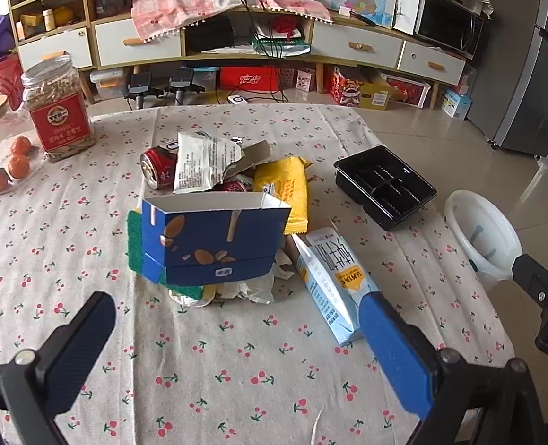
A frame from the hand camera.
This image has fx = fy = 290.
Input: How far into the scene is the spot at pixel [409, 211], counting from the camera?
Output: 13 in
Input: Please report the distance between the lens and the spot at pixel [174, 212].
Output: 7 in
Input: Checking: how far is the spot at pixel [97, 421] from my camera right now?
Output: 6 in
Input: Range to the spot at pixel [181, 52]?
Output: 40 in
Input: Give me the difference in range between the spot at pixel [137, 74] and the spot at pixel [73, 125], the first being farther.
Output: 27 in
